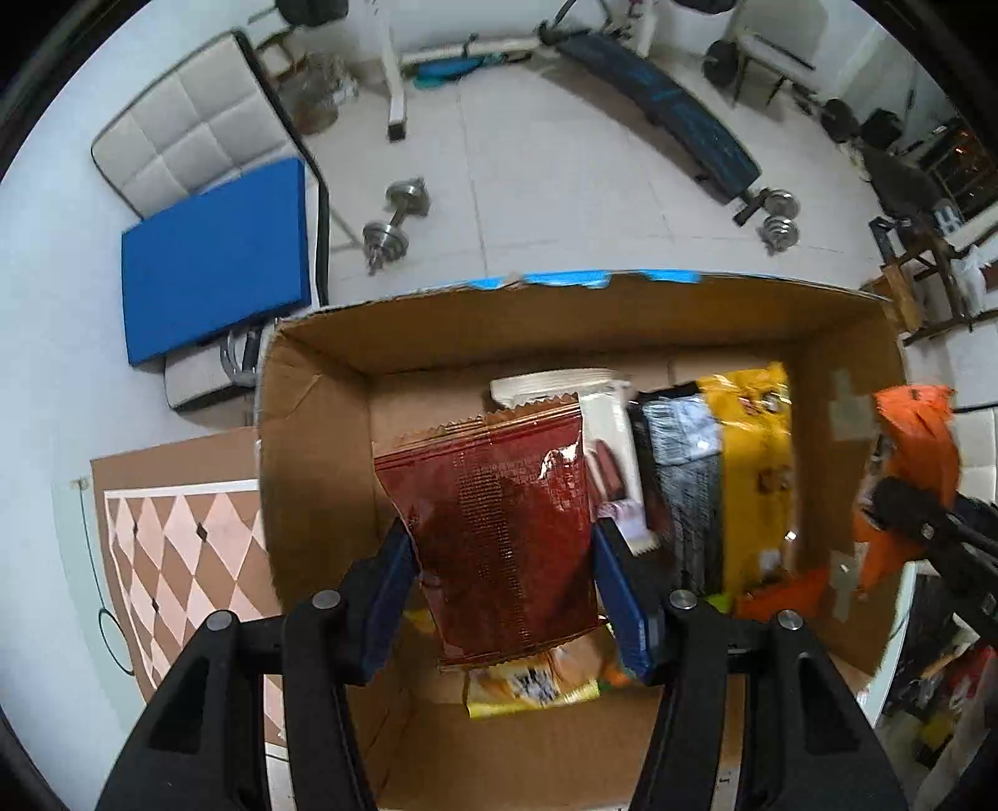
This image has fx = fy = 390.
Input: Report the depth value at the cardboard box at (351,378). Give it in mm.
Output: 209 mm
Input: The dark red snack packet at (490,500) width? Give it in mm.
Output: 51 mm
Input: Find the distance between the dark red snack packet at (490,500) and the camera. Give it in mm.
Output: 104 mm
